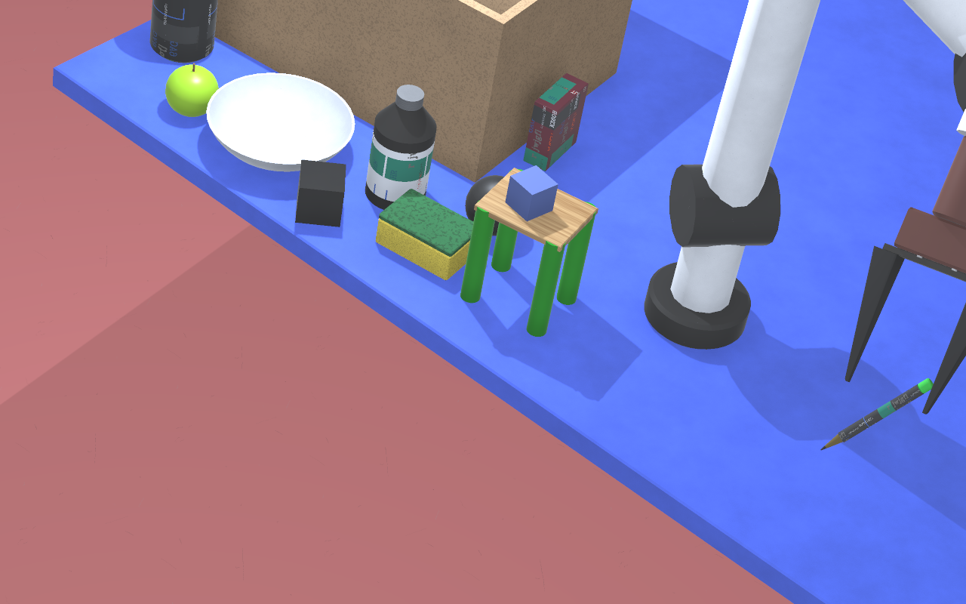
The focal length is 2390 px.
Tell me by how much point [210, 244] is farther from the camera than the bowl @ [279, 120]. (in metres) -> 1.13 m
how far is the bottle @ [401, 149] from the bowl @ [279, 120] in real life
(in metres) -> 0.21 m
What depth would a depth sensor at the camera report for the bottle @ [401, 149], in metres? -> 2.59 m
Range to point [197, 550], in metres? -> 3.37 m
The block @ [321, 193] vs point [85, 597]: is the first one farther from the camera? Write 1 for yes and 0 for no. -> 0
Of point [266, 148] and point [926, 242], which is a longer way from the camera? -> Point [266, 148]
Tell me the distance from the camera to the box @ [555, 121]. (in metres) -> 2.69 m
